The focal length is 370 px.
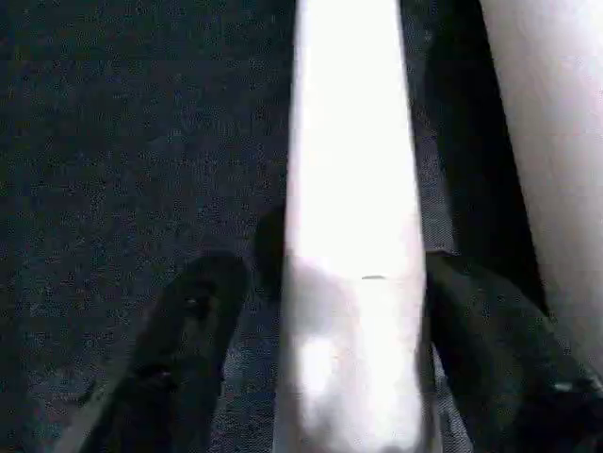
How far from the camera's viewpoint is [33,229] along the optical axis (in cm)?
17.7

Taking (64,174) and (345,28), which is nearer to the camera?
(345,28)

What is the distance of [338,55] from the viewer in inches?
4.33

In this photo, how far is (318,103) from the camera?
0.345 feet

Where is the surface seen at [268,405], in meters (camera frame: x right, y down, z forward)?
(-0.013, 0.068, 0.147)

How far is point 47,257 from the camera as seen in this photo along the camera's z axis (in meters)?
0.174

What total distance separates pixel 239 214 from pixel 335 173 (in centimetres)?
8.1

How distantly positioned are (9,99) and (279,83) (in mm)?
146

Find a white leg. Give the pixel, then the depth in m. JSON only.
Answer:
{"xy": [354, 237], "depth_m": 0.091}

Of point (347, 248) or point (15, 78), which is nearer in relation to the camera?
point (347, 248)

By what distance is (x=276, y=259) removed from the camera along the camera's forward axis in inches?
6.39

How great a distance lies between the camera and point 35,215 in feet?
0.589

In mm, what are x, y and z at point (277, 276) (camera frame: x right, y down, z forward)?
(-10, 18, 160)

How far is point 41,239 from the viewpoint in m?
0.176

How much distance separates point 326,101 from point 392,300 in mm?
58

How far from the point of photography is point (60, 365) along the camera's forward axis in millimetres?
159

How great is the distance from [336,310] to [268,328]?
7.6 cm
